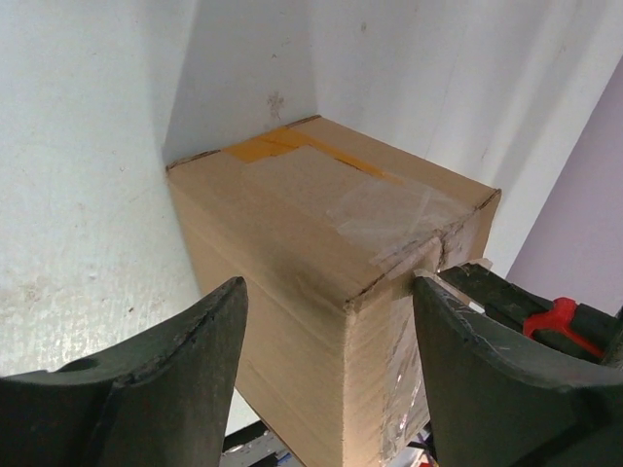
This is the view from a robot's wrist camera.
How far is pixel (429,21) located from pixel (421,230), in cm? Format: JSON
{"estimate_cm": 18.7}
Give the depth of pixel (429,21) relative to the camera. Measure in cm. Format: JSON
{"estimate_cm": 27.2}
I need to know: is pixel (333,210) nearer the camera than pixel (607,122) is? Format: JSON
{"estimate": true}
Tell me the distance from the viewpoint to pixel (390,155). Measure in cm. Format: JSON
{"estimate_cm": 20.0}
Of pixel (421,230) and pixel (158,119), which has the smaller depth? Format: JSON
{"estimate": "pixel (421,230)"}
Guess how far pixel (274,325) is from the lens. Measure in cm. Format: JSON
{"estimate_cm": 17.4}
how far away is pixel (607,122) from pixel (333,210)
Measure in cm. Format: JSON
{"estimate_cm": 69.6}
